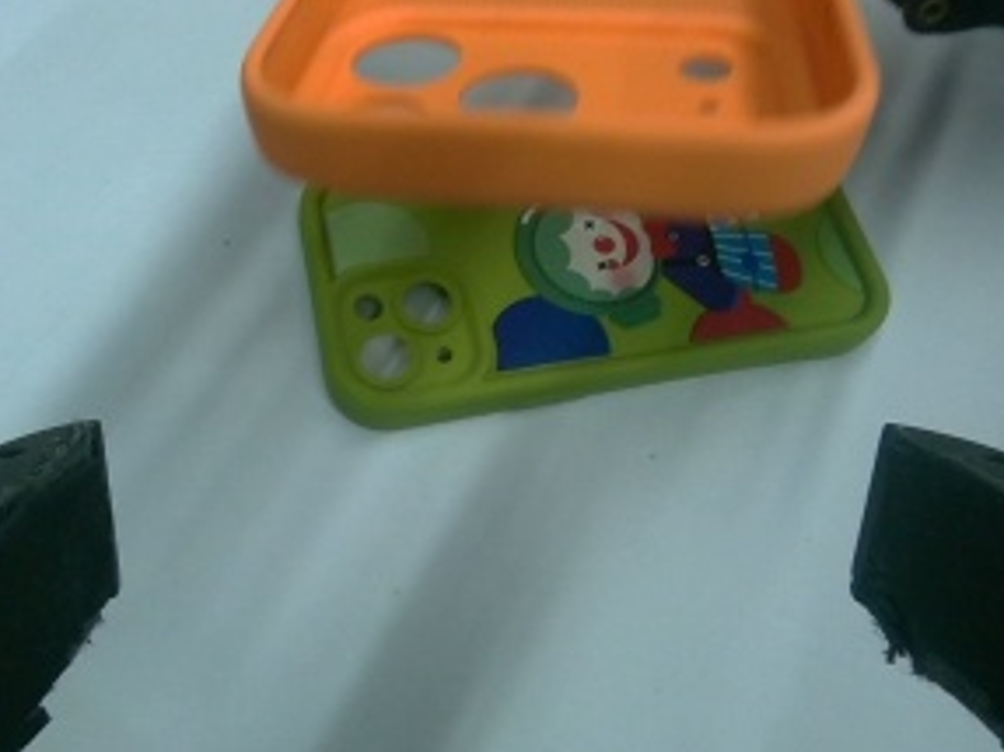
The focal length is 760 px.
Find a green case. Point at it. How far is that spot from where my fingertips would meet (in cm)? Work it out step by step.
Where the fingertips would meet: at (480, 449), depth ≈ 11.4 cm
Green case: at (495, 309), depth ≈ 19.2 cm
Ahead = object depth − fingertip depth = 19.2 − 11.4 = 7.8 cm
Right of the fingertips ≈ 1.0 cm
Down from the fingertips ≈ -3.0 cm
Straight-line distance = √(ahead² + right² + down²) = √(7.8² + 1.0² + (-3.0)²) = 8.4 cm
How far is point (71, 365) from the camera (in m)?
0.19
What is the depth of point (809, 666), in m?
0.17
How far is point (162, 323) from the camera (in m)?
0.20
